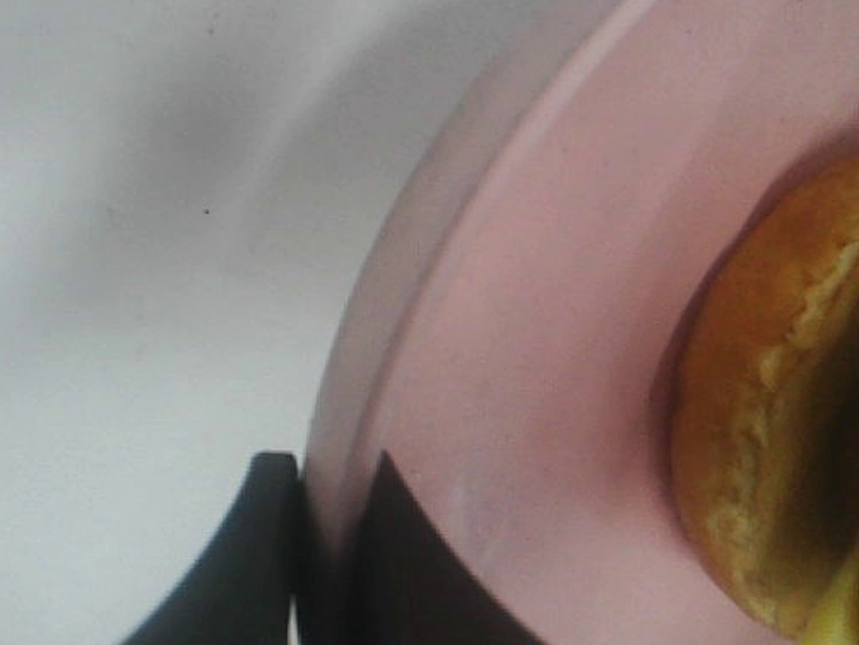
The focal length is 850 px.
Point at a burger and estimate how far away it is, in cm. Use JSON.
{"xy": [774, 426], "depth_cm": 13.0}
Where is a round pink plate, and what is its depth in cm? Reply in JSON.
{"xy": [551, 341], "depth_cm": 12.6}
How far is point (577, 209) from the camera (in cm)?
12.0
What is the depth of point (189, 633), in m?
0.07
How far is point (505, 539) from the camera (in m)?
0.13
